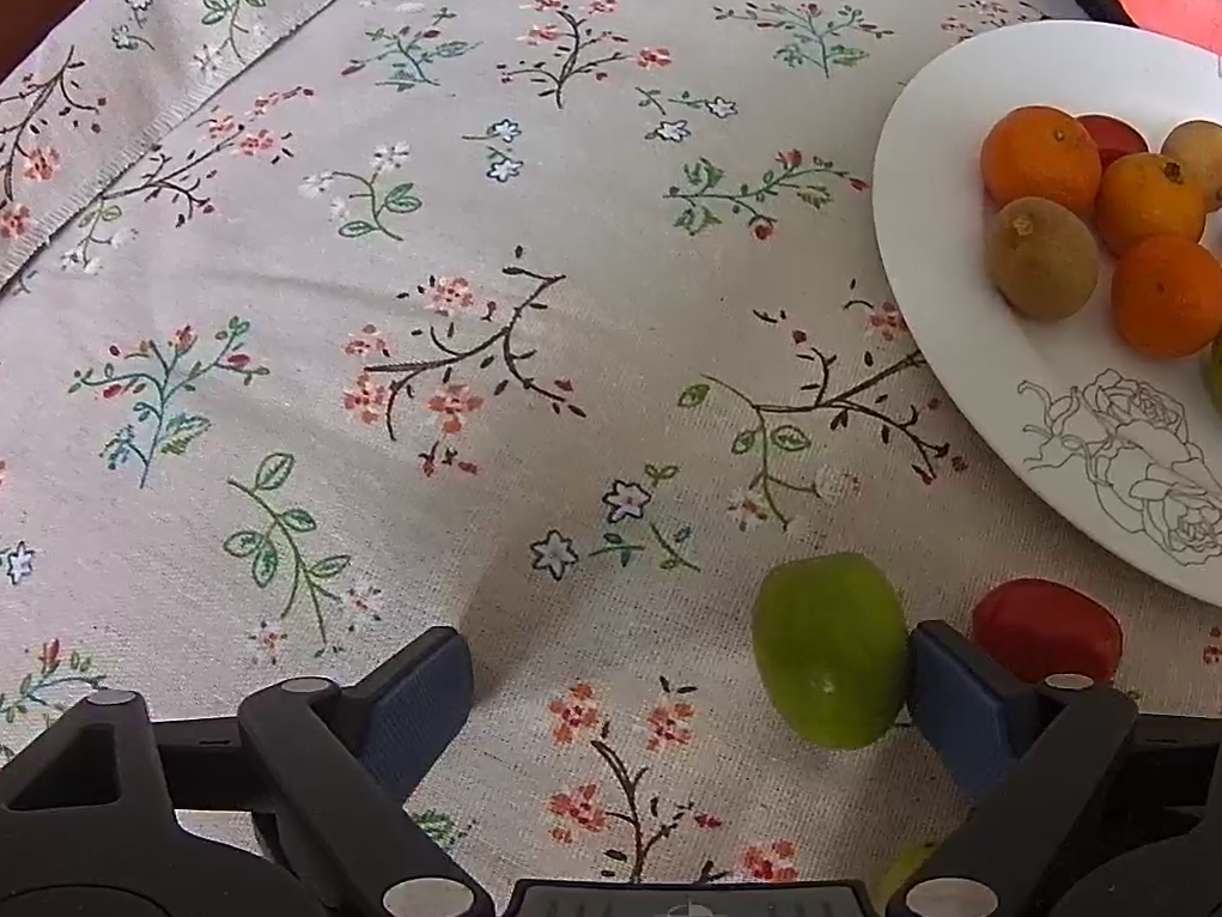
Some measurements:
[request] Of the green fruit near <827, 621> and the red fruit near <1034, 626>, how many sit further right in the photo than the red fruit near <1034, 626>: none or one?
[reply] none
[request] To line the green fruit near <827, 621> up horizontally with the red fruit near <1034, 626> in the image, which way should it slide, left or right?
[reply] right
